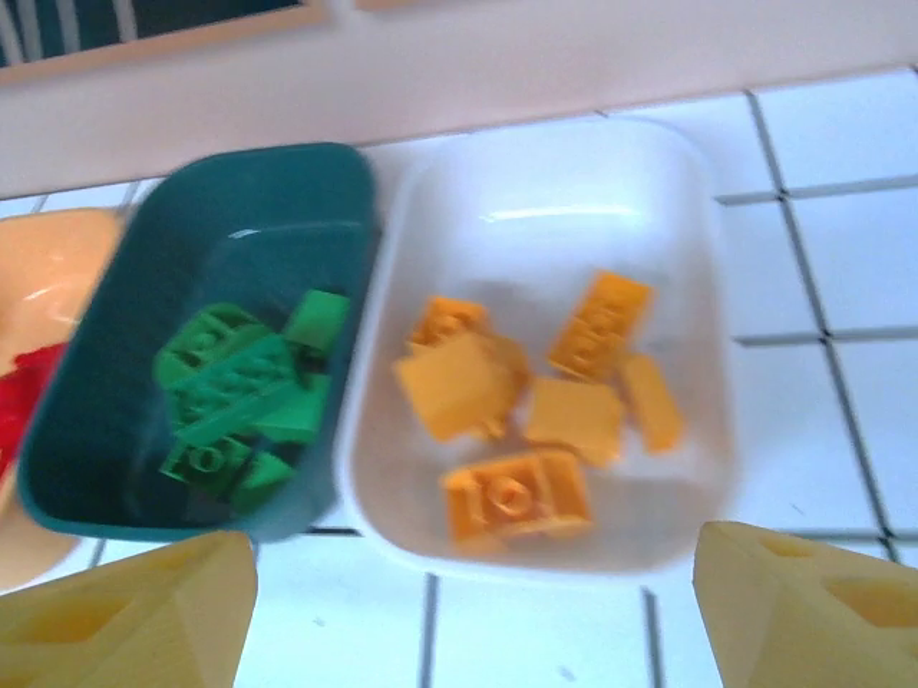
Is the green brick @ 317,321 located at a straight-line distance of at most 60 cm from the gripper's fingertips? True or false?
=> true
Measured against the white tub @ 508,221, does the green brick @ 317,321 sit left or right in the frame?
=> left
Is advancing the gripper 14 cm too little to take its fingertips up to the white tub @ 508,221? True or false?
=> true
